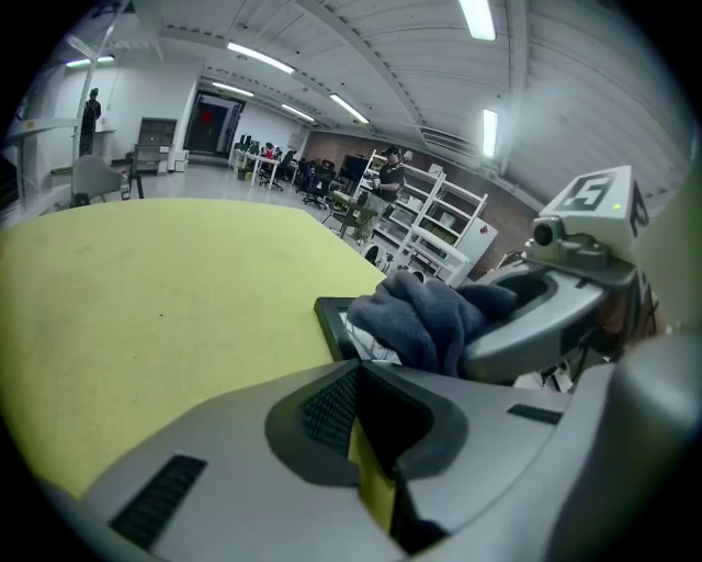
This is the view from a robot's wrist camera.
### Now determine: the surface at (402, 343) or the surface at (328, 180), which is farther from the camera? Reply in plain English.
Between the surface at (402, 343) and the surface at (328, 180), the one lying at greater depth is the surface at (328, 180).

### I want to know how far the surface at (328, 180) is from the cloth at (422, 319). Report lengths in m. Roughly is fine. Reply in plain English.
The vector from the surface at (328, 180) to the cloth at (422, 319) has a length of 4.4 metres.

### Of the surface at (406, 212) and the cloth at (422, 319), which has the smaller depth? Reply in plain English.
Comparing how far the surface at (406, 212) and the cloth at (422, 319) are from the camera, the nearer is the cloth at (422, 319).

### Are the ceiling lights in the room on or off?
They are on

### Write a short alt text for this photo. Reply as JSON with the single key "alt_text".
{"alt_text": "Fisheye view past grey robot grippers at a yellow-green tabletop, with a dark cloth over a black frame and a workshop behind"}

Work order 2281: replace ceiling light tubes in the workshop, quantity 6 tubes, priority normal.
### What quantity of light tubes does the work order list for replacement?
The work order lists 6 tubes for replacement.

### Estimate the depth separation of the surface at (468, 239) relative to the surface at (282, 340). Report lengths in m. Roughly is fine. Reply in plain English.
Along the depth axis, the surface at (468, 239) lies beyond the surface at (282, 340) by 2.8 metres.

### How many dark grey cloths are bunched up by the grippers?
Just one

